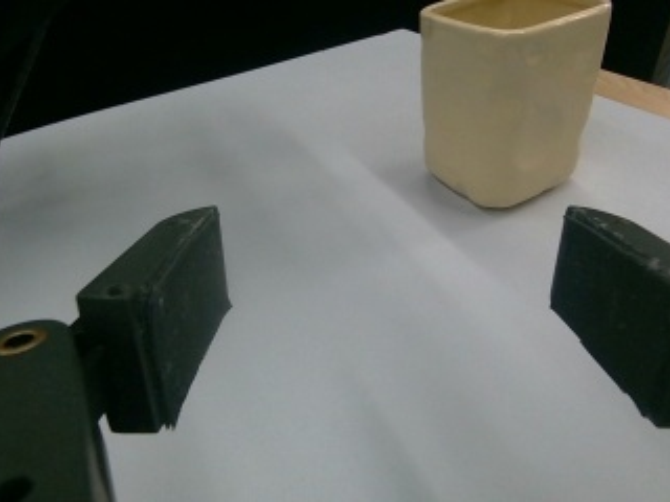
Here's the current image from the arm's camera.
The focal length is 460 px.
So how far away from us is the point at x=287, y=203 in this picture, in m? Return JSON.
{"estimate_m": 0.326}

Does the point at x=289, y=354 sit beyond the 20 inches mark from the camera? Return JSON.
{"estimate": false}

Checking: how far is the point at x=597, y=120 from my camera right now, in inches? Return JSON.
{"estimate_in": 14.1}

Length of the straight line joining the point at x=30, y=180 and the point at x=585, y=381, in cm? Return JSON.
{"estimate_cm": 44.5}

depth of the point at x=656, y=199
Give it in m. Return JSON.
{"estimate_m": 0.273}

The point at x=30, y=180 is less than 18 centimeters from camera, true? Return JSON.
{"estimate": false}

